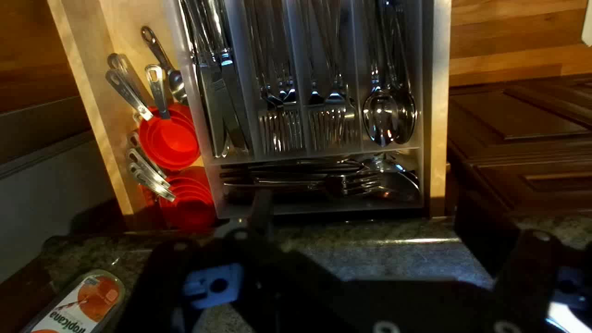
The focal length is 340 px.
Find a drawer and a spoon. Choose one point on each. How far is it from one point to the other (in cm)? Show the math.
Drawer: at (99, 23), depth ≈ 43.5 cm
Spoon: at (173, 73), depth ≈ 44.4 cm
Gap in the image plane ≈ 11.0 cm
Depth gap = 44.4 - 43.5 = 0.9 cm
Distance = sqrt(gap in the image plane^2 + depth gap^2) = sqrt(11.0^2 + 0.9^2) = 11.0 cm
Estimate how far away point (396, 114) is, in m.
0.408
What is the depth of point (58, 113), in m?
0.524
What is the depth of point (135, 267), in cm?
40.1
